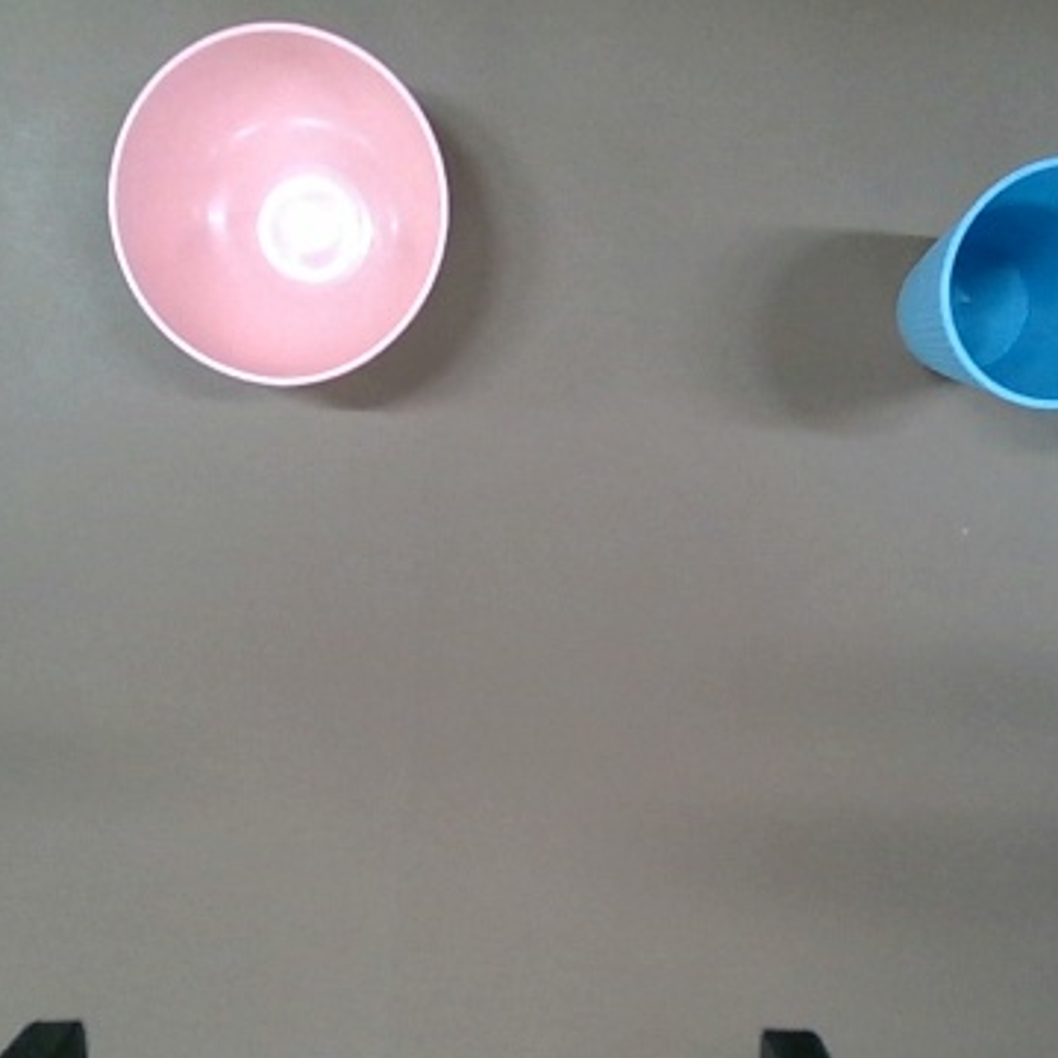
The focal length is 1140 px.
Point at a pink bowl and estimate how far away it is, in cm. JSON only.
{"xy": [277, 166], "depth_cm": 48.8}
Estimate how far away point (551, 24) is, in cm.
47.5
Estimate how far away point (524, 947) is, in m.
0.56
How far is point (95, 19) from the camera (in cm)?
48.7
